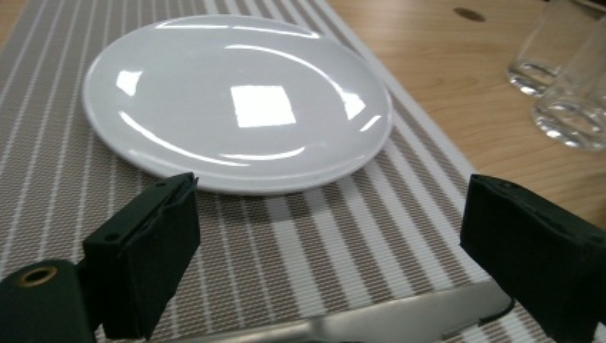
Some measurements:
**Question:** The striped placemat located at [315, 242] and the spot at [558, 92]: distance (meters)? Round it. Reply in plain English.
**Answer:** roughly 0.25 m

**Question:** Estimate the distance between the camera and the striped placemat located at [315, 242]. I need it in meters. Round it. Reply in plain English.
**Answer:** Estimated at 0.16 m.

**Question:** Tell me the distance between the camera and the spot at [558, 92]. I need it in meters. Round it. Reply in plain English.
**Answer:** 0.25 m, roughly.

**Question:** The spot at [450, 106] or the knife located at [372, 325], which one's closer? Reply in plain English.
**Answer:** The knife located at [372, 325] is nearer the lens.

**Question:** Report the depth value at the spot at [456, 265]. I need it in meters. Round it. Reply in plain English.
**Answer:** About 0.16 m from the camera.

